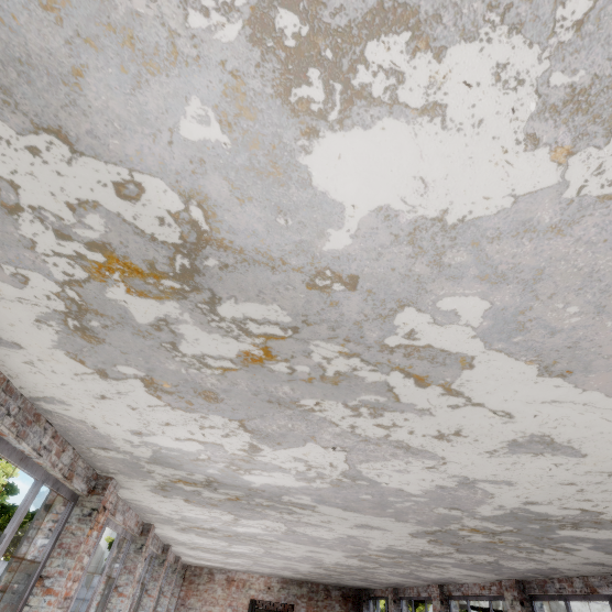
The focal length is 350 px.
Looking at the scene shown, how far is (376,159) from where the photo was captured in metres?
1.20

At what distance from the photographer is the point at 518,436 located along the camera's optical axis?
278 centimetres

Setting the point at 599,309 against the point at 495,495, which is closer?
the point at 599,309

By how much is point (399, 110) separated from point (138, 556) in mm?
10747

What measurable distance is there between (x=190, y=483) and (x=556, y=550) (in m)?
6.25

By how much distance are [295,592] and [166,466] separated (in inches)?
804

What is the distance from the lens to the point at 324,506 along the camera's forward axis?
5520 mm

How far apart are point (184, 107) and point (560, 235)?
1470mm

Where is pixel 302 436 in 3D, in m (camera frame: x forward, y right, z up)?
(3.36, -0.03, -1.20)

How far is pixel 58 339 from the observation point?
8.22ft

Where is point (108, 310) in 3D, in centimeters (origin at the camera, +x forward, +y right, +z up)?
(216, -117, -2)

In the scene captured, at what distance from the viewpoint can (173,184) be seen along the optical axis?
140cm

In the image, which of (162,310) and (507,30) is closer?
(507,30)

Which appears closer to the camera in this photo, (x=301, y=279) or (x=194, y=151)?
(x=194, y=151)

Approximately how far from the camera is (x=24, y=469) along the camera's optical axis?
12.9ft

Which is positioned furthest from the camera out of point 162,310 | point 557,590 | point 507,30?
point 557,590

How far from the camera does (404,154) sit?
3.85 feet

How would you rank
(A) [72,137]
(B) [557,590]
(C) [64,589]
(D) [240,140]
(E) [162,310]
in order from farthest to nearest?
(B) [557,590] > (C) [64,589] > (E) [162,310] > (A) [72,137] > (D) [240,140]

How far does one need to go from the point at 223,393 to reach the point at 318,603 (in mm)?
23012

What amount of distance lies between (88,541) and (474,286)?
628 centimetres

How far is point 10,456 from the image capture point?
3635 millimetres

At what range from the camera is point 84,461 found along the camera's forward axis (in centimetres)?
498

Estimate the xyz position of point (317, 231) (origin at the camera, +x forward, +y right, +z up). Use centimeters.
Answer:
(148, 5, 32)
